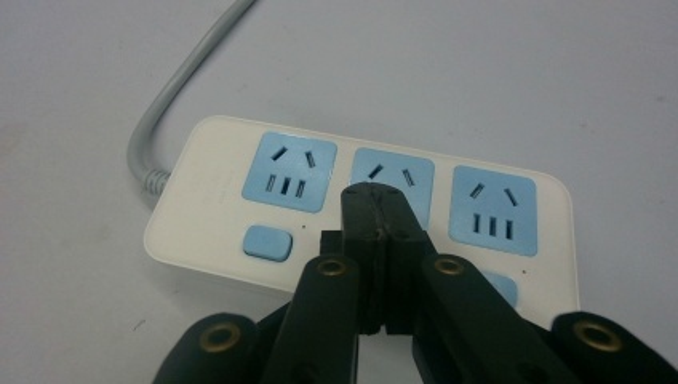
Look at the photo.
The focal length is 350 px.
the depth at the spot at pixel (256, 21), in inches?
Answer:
approximately 9.0 inches
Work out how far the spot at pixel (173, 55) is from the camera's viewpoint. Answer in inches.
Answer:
approximately 8.5 inches
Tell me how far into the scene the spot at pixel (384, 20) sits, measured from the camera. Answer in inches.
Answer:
approximately 9.0 inches
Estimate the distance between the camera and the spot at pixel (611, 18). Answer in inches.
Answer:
approximately 9.0 inches
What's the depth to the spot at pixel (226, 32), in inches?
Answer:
approximately 8.8 inches
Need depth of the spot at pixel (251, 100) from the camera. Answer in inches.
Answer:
approximately 7.9 inches
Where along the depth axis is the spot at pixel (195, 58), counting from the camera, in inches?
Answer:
approximately 8.2 inches
